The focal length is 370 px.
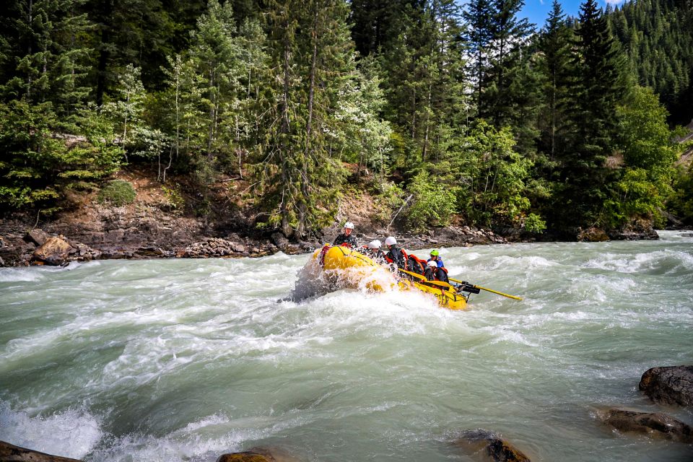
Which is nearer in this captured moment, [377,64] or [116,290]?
[116,290]

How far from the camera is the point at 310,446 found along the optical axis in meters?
3.72

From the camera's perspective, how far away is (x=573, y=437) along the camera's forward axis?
12.3 feet

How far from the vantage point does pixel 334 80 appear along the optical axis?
77.0 feet

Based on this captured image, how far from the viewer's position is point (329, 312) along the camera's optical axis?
8.11 m

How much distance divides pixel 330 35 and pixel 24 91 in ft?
49.5

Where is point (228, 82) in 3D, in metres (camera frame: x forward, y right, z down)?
(22.73, -7.17, -9.01)

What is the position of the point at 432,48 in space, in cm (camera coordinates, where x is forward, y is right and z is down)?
(2934, 671, -1429)

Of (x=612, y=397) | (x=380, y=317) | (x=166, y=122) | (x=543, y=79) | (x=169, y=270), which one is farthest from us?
(x=543, y=79)

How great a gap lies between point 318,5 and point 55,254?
16712mm

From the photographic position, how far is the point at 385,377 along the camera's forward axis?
5285 millimetres

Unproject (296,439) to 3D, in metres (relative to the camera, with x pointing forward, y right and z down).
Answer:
(3.84, -0.51, 2.14)

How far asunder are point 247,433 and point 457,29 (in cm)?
3277

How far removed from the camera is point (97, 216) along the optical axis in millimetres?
17953

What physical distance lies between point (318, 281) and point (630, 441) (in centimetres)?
682

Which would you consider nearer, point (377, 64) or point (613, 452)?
point (613, 452)

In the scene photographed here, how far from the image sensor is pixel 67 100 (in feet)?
59.5

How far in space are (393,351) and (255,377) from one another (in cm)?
222

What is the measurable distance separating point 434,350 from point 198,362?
3853 mm

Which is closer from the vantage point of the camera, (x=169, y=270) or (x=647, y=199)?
(x=169, y=270)

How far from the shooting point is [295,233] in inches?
787

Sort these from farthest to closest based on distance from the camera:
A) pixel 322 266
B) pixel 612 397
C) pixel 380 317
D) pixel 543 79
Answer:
pixel 543 79 > pixel 322 266 > pixel 380 317 > pixel 612 397

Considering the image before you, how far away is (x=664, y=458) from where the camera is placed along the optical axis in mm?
3346
